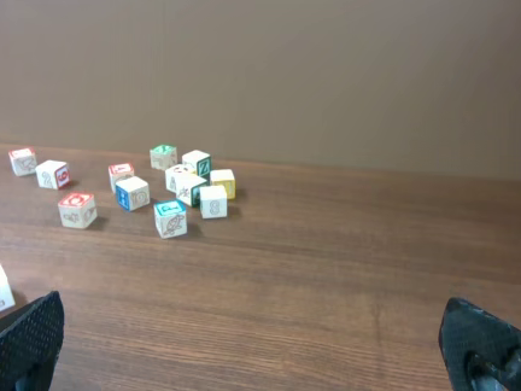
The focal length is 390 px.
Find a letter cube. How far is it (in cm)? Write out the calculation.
Pixel: (133, 197)
Edge pixels: (132, 176), (132, 210)
Span in pixels = 210 - 176 = 34 px
True span ≈ 4.3 cm
Depth = focal length · true span / span in pixels = 390 · 4.3 / 34 = 49.3 cm
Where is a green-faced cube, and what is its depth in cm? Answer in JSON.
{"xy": [198, 159], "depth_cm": 55.4}
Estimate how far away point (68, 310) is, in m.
0.333
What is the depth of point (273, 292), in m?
0.363
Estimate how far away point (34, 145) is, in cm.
68.4
